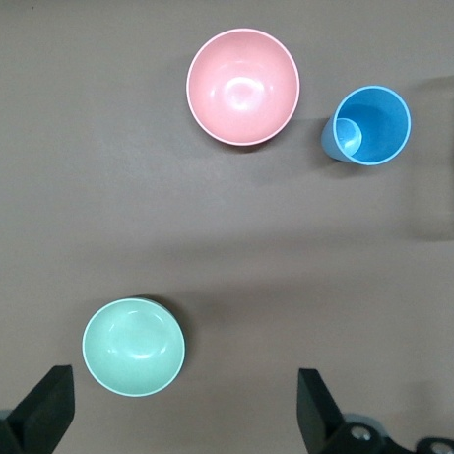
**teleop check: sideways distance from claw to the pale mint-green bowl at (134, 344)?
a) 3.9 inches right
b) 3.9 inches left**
b

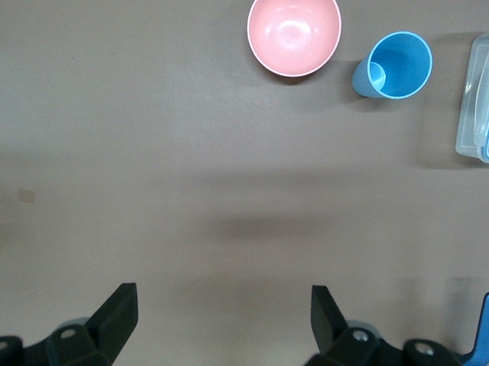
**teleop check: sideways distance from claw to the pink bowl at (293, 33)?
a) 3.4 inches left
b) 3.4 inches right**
b

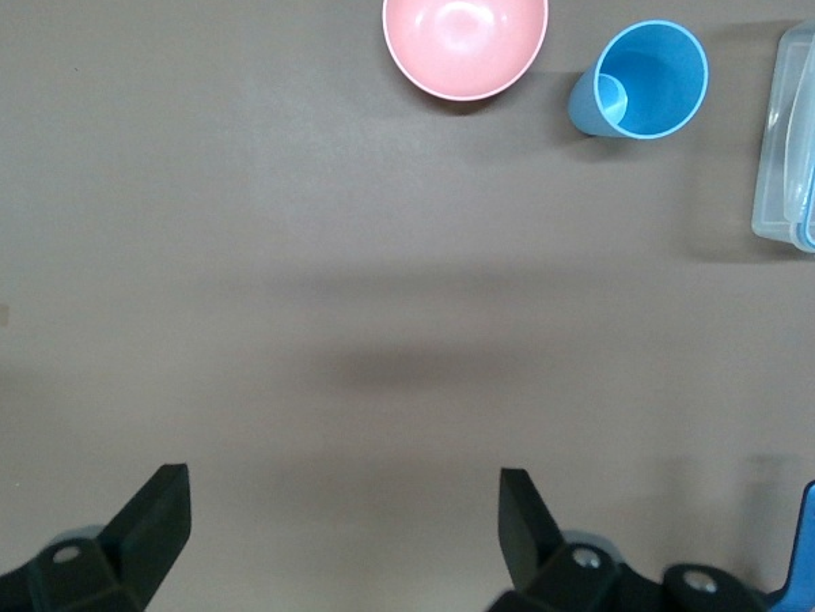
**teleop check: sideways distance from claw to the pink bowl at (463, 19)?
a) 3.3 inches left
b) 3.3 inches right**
b

